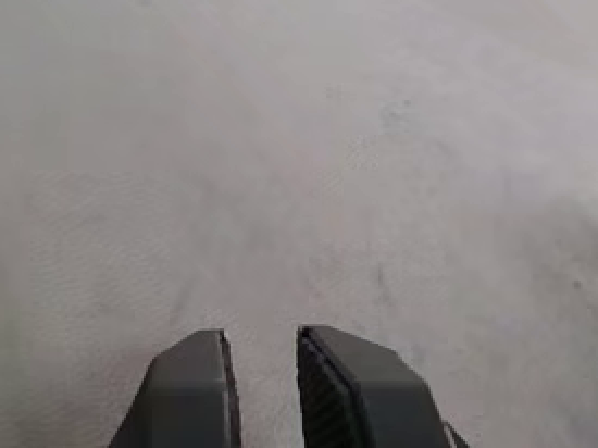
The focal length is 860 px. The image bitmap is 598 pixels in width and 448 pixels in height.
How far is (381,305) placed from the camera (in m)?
0.149

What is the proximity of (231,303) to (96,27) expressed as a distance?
0.061 meters

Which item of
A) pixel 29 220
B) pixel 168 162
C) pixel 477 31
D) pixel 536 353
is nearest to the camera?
pixel 29 220

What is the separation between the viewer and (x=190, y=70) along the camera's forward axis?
16.2cm

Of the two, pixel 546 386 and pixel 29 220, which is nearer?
pixel 29 220

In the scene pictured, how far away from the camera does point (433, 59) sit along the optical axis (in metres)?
0.245

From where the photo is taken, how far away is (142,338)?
11.2 cm

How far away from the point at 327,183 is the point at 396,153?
3.2 centimetres

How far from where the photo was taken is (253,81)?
0.574 ft

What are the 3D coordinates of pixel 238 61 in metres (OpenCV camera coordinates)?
(-0.013, -0.033, 0.177)

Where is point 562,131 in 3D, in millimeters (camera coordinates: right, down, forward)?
(76, -27, 267)

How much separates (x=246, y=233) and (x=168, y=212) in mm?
14

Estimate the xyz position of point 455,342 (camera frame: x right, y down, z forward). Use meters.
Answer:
(0.027, 0.021, 0.156)

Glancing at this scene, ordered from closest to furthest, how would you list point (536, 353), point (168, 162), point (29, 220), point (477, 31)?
point (29, 220)
point (168, 162)
point (536, 353)
point (477, 31)

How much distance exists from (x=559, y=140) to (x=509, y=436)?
13.6 centimetres

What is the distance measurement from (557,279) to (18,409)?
5.39 inches

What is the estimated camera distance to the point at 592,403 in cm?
17.2

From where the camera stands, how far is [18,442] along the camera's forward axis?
92 mm

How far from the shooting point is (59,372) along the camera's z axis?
101 mm

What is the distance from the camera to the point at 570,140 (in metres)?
0.268

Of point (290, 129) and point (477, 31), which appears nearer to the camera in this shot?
point (290, 129)

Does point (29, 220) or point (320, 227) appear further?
point (320, 227)

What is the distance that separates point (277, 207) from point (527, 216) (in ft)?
0.276
